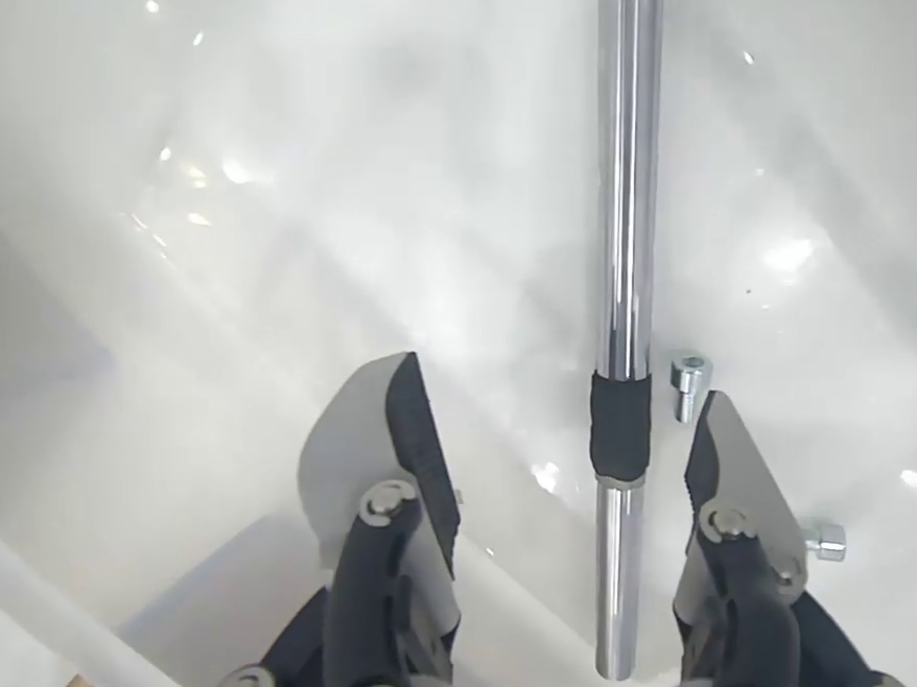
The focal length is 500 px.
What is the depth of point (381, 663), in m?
0.069
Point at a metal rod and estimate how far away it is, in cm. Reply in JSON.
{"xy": [628, 190], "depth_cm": 12.7}
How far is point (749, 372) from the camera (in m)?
0.152
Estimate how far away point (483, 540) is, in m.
0.189
